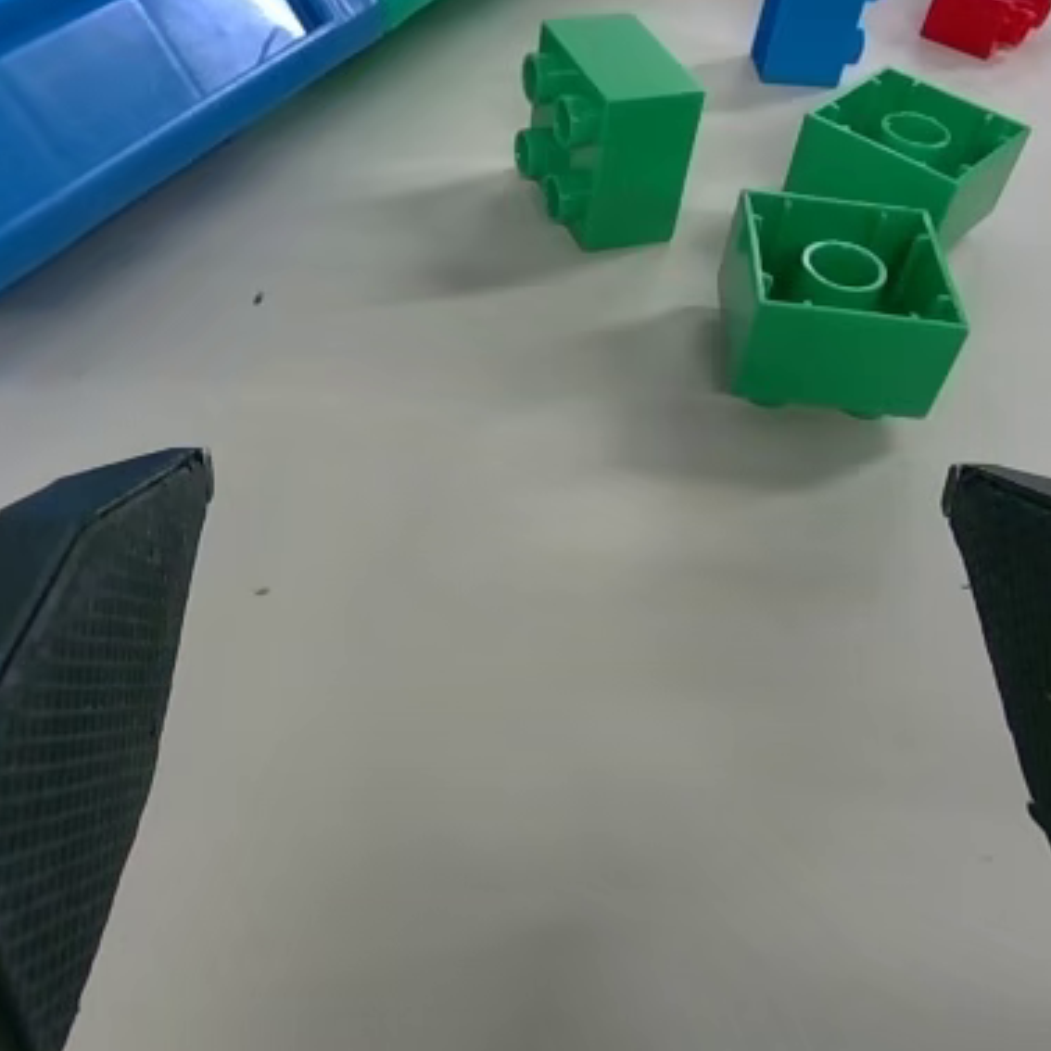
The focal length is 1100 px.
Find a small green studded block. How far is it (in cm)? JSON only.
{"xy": [604, 143], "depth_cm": 18.8}
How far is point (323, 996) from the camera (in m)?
0.10
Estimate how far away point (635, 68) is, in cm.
19.2
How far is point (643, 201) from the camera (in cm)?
19.9
